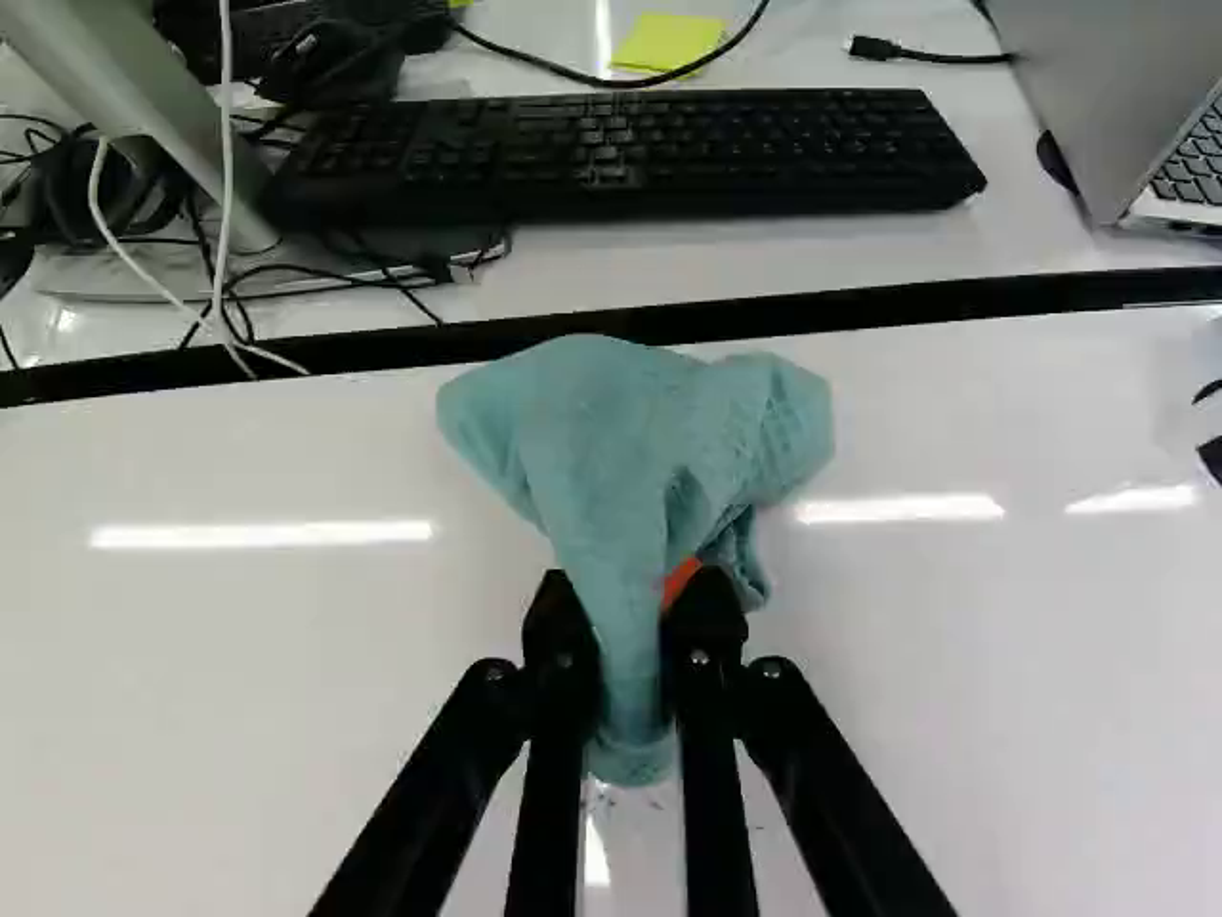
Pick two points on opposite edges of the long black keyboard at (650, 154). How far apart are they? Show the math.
Real size ≈ 42.8 cm
Edge pixels: (284, 164), (961, 146)
Size in the image = √((961 − 284)² + (164 − 146)²) = 677 px
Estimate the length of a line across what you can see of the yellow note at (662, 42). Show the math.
Real size ≈ 7.7 cm
Edge pixels: (624, 40), (714, 47)
Size in the image = √((714 − 624)² + (47 − 40)²) = 90 px
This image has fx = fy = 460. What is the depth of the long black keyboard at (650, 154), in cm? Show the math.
Depth = focal length × real size ÷ size in the image = 460 × 42.8 ÷ 677 = 29.1 cm
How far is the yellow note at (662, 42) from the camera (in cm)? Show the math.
Depth = focal length × real size ÷ size in the image = 460 × 7.7 ÷ 90 = 39.4 cm
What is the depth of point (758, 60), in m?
0.366
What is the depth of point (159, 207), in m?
0.253
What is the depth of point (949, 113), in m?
0.328
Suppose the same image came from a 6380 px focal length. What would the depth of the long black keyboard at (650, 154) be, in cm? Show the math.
Depth = focal length × real size ÷ size in the image = 6380 × 42.8 ÷ 677 = 403.3 cm
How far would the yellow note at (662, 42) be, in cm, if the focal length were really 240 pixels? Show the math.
Depth = focal length × real size ÷ size in the image = 240 × 7.7 ÷ 90 = 20.5 cm
